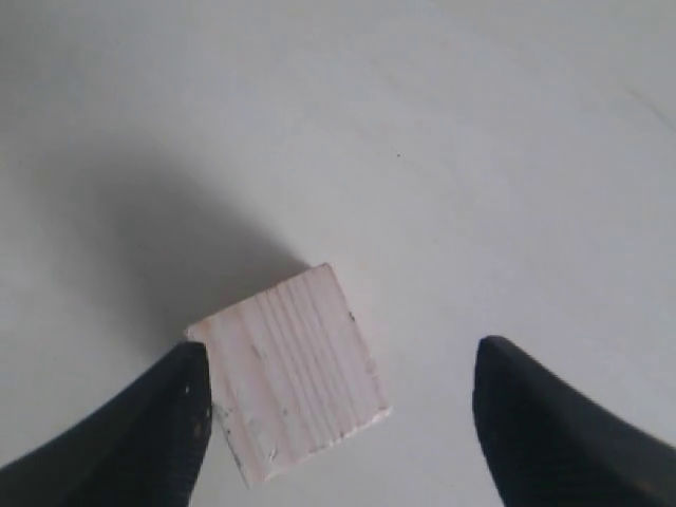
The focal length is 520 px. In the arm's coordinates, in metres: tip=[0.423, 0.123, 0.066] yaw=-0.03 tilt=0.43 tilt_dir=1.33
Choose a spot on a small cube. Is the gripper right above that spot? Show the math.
Small cube: at (297, 386)
Spot straight below the gripper: (326, 351)
Error right in the picture ≈ -0.009 m
Error up in the picture ≈ -0.010 m
Picture right, in the arm's axes = (cos(yaw), sin(yaw)) = (cos(-0.03), sin(-0.03)) = (1.000, -0.030)
Picture up, in the arm's axes = (-sin(yaw), cos(yaw)) = (0.030, 1.000)
Move = error right × picture right + error up × picture up = -0.009 × (1.000, -0.030) + (-0.010) × (0.030, 1.000) = (-0.009, -0.010) m
Goal = tip + move = (0.423, 0.123) + (-0.009, -0.010) = (0.414, 0.113) m
Distance to move = √((-0.009)² + (-0.010)²) = 0.013 m
Lined up (within 0.02 m)? 0.013 < 0.02, so yes
